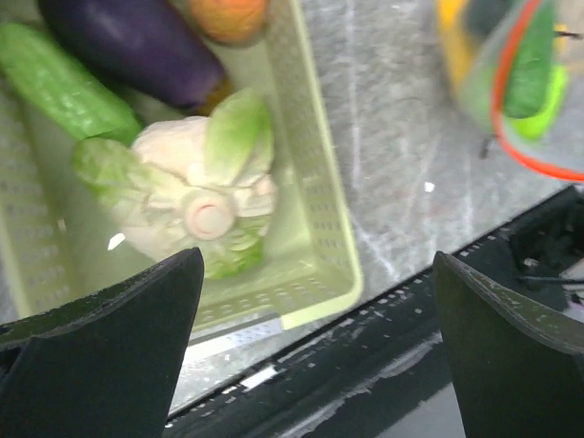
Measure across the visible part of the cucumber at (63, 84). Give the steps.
Actual size ≈ 4.1 cm
Edges: (40, 111), (81, 64)
Size in pixels = √((81 − 40)² + (111 − 64)²) = 62 px
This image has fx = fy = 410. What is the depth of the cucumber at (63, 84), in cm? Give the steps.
Depth = focal length × actual size ÷ size in pixels = 410 × 4.1 ÷ 62 = 27.1 cm
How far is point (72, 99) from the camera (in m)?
0.270
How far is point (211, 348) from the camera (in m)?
0.267
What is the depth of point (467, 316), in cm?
11.0
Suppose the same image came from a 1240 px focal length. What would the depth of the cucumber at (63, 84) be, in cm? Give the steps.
Depth = focal length × actual size ÷ size in pixels = 1240 × 4.1 ÷ 62 = 82.0 cm
